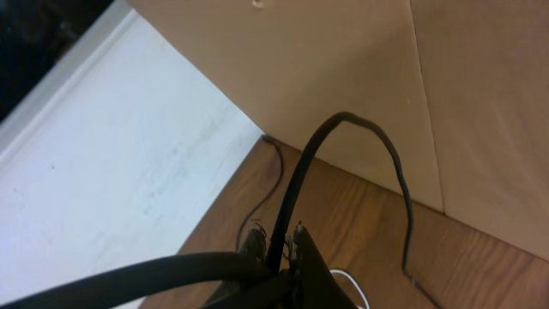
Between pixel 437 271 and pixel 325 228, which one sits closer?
pixel 437 271

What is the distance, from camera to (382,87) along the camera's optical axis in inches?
9.05

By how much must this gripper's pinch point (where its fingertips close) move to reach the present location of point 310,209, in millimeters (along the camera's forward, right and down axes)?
(422, 71, 69)

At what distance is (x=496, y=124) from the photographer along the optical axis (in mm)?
189

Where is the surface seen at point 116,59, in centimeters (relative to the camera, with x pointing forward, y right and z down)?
(42.8, -24.1, -14.5)

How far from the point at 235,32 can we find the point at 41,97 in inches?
12.31

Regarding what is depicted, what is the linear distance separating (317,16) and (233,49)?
163 millimetres

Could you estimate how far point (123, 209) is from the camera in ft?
1.682

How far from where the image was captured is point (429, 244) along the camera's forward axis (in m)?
0.394

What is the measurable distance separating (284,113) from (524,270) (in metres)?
0.370

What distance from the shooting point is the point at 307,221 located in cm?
50.7

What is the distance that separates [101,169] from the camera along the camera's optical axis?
1.525 feet

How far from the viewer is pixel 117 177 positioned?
0.488m

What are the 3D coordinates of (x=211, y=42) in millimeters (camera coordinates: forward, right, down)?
(363, -79, -145)

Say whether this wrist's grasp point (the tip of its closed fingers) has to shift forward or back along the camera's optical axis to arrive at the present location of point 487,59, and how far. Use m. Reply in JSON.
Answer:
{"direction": "forward", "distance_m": 0.057}

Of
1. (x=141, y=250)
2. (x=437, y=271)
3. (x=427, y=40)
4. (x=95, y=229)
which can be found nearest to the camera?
(x=427, y=40)

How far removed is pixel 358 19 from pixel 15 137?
46.2cm

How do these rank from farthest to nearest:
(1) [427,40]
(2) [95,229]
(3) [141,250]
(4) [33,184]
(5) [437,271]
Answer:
(3) [141,250]
(2) [95,229]
(4) [33,184]
(5) [437,271]
(1) [427,40]

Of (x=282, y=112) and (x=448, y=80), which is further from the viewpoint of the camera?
(x=282, y=112)

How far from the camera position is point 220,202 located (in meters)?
0.638

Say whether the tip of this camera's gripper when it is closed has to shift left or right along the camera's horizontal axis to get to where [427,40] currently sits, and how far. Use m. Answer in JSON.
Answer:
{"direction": "right", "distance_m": 0.093}

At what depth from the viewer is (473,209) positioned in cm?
33.2

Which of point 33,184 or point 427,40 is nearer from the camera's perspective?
point 427,40

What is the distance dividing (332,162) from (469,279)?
0.265 m

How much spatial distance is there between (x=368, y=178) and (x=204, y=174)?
1.118ft

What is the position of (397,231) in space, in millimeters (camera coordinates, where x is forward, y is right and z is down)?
(424, 192, 120)

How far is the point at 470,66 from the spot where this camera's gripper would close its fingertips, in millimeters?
160
